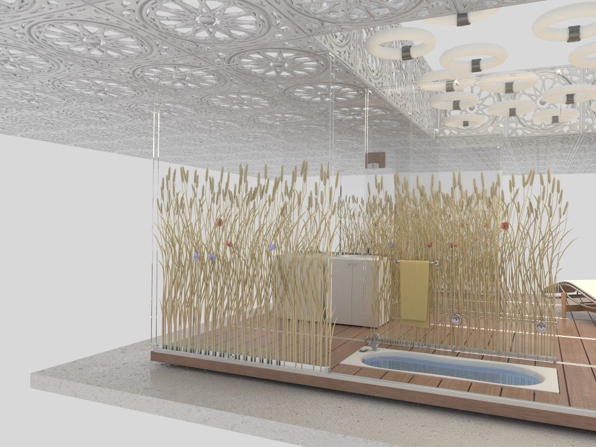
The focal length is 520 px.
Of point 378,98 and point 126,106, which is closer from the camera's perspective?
point 378,98

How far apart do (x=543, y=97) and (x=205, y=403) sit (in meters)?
3.89

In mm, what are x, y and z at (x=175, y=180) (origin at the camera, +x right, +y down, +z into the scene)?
(-1138, -403, 4795)

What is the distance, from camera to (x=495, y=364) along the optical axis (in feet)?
14.9

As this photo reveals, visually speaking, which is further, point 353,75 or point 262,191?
point 353,75

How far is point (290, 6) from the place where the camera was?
376 cm

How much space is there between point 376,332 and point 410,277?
2.24ft

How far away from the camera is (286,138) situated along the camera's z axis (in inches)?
170

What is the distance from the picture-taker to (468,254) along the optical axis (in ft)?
16.0

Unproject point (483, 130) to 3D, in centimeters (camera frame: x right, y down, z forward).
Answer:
(174, -87, 483)

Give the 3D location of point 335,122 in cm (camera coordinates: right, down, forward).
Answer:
(49, -133, 680)

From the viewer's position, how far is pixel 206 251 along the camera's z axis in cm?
464

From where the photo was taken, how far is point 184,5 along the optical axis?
3770 mm

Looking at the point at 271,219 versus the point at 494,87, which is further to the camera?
the point at 494,87

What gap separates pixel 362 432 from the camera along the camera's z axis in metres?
3.41

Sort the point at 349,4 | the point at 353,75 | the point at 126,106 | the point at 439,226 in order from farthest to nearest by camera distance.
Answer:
1. the point at 126,106
2. the point at 353,75
3. the point at 439,226
4. the point at 349,4

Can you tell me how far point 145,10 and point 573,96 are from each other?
6.20 metres

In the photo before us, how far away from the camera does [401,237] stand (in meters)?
5.16

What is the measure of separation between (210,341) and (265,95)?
222cm

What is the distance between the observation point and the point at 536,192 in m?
4.64

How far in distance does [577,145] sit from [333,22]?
7982 millimetres

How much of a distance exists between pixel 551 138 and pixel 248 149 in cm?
269

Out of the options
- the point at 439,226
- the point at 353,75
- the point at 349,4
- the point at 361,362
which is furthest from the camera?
the point at 353,75
